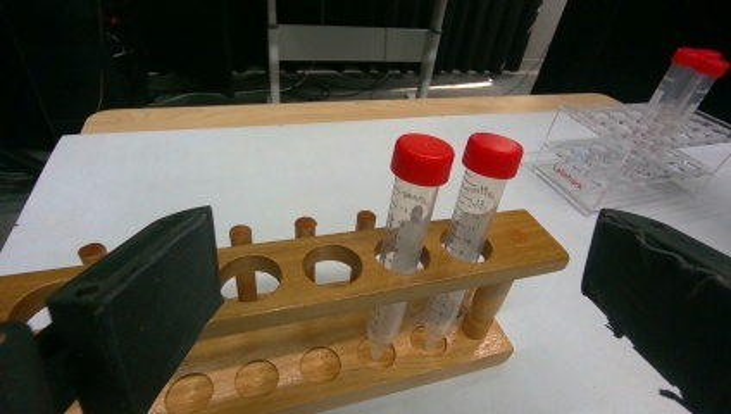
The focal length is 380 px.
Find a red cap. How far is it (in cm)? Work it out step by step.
Pixel: (423, 159)
Edges: (393, 152), (450, 166)
Size in pixels = sqrt((450 - 393)^2 + (166 - 152)^2) = 59 px
True size ≈ 2.0 cm
Depth = focal length * true size / size in pixels = 380 * 2.0 / 59 = 12.9 cm
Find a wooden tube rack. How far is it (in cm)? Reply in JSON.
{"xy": [278, 359], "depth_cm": 18.6}
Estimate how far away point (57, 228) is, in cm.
25.5
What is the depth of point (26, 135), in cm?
110.7
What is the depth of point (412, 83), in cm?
223.3
